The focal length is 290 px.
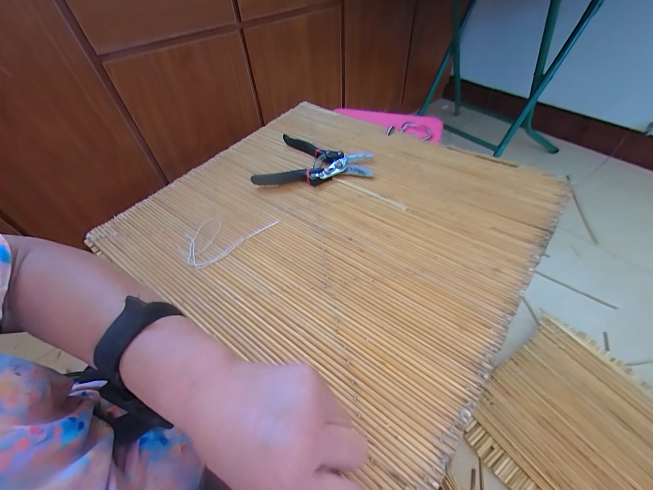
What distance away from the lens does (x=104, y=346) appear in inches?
8.36

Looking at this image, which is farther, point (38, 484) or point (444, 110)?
point (444, 110)

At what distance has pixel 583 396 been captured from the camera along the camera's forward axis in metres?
0.62

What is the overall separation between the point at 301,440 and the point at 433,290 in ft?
0.73

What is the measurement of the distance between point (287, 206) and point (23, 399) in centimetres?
33.3

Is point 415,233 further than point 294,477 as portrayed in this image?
Yes

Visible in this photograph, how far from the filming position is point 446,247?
37.3 centimetres

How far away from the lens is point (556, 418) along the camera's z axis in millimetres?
603

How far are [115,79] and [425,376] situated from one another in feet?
2.83

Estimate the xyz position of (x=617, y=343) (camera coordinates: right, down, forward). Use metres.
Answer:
(0.717, 0.242, 0.712)

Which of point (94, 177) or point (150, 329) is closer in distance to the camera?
point (150, 329)

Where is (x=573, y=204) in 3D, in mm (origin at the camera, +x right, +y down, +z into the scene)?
(872, -142, 1019)

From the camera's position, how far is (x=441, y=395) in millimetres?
259

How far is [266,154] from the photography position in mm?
534

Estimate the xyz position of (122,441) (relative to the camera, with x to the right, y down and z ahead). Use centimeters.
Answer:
(-20.3, 19.5, 28.6)

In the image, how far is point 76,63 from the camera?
1.998ft

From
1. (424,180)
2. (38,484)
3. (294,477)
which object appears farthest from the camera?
(424,180)

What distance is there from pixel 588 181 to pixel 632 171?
0.16 m

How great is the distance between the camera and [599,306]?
0.79 m

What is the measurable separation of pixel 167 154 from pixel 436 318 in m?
0.86

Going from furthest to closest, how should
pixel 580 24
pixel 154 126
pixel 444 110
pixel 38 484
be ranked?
1. pixel 444 110
2. pixel 580 24
3. pixel 154 126
4. pixel 38 484

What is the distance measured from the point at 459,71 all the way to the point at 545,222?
118.3cm

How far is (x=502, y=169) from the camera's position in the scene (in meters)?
0.47
